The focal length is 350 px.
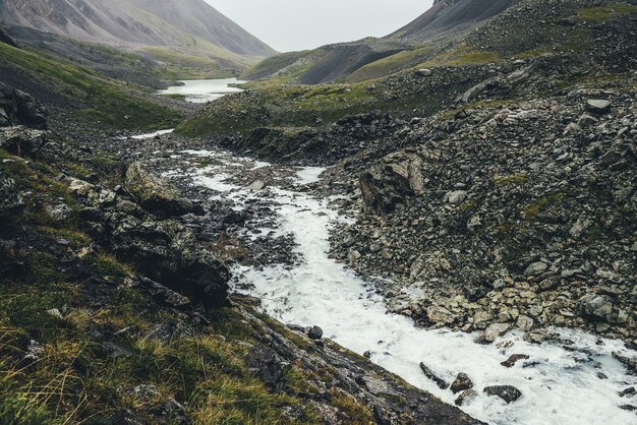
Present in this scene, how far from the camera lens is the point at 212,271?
1266 cm

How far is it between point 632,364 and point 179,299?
53.9ft

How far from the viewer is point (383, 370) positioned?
46.6 feet

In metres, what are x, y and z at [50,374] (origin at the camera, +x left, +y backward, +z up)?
(4.25, -5.52, -2.57)

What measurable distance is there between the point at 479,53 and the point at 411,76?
1866 cm

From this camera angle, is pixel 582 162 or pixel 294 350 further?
pixel 582 162

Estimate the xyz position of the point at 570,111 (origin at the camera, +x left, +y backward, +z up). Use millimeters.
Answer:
(-20598, -28438, 8281)

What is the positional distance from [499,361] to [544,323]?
3071 mm

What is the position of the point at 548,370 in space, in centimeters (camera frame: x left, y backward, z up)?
(-896, -1352, -615)

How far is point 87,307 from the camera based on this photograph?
26.9 feet

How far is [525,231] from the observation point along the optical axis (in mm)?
19719

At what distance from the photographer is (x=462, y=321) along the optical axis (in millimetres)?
16953

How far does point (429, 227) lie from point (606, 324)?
11.1 meters

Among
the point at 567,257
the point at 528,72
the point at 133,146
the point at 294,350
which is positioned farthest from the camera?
the point at 133,146

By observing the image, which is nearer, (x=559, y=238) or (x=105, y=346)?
(x=105, y=346)

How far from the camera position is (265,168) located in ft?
161

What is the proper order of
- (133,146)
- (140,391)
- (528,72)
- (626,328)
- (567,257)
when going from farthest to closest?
(133,146) → (528,72) → (567,257) → (626,328) → (140,391)

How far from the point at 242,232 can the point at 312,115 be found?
4670cm

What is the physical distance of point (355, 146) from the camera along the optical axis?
52125mm

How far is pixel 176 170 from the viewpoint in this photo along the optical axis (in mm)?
48156

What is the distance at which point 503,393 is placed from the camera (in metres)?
12.7

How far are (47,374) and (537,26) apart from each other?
9438 cm

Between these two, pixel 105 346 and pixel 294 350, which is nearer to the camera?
pixel 105 346
